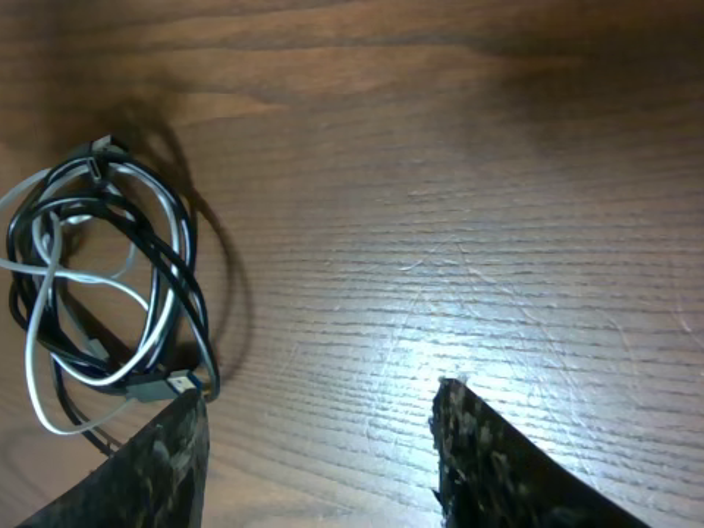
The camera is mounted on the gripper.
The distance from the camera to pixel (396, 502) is 20.8 cm.
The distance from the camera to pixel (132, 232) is 21.2 cm.
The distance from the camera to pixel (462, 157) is 16.6 cm.
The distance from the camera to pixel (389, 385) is 19.7 cm.
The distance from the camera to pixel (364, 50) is 17.0 cm.
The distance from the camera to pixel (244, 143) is 19.8 cm.
